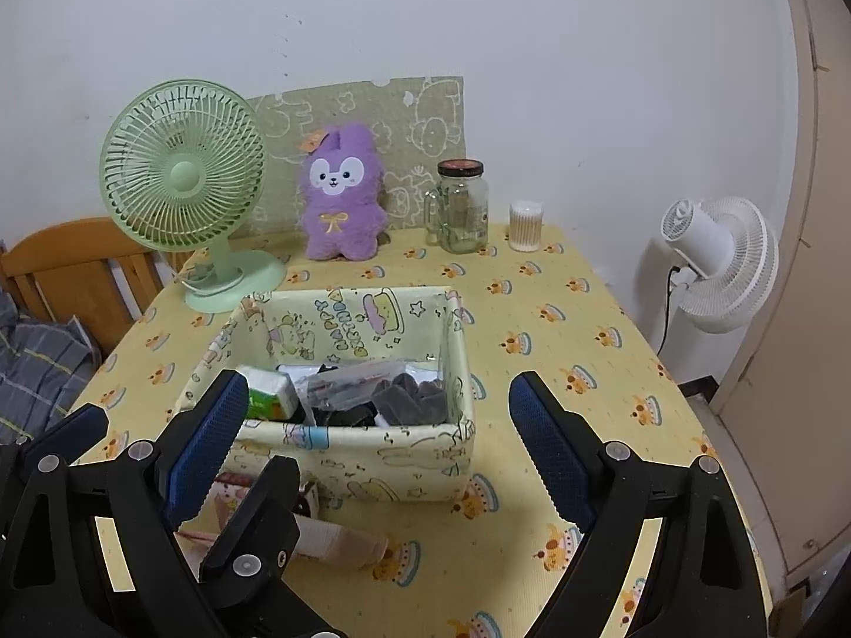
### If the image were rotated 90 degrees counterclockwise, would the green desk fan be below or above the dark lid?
below

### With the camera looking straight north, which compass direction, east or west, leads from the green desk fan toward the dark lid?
east

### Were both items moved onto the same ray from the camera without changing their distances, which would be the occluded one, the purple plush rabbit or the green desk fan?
the purple plush rabbit

